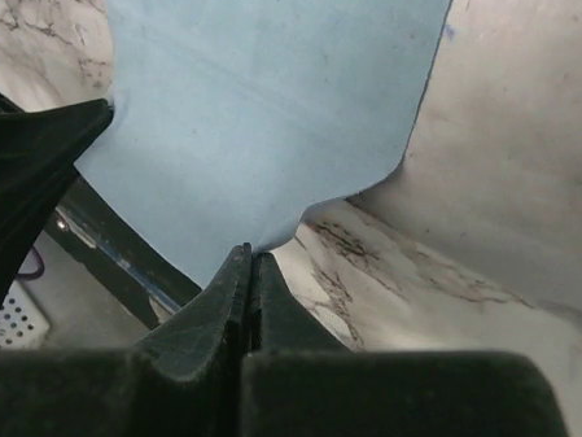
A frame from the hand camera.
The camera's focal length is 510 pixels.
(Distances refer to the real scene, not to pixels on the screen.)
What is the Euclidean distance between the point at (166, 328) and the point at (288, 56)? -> 0.09m.
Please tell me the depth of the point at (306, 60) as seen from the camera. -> 0.14m.
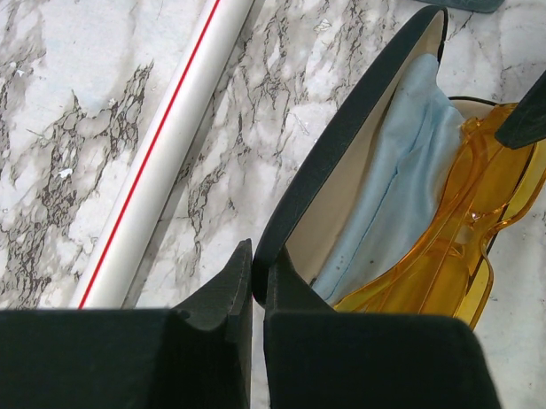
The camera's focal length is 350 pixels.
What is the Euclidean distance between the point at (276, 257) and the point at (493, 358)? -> 0.14m.
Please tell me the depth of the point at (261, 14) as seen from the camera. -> 0.23m.
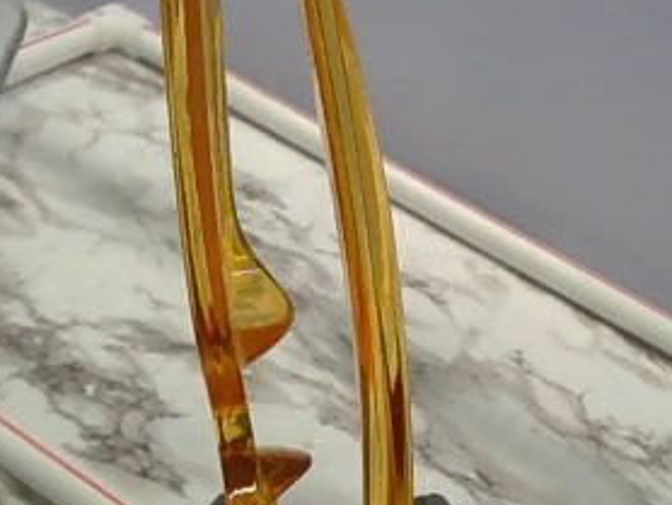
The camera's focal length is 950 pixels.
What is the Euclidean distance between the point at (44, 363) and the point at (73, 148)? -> 0.22m.
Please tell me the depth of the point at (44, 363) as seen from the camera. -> 0.56m.
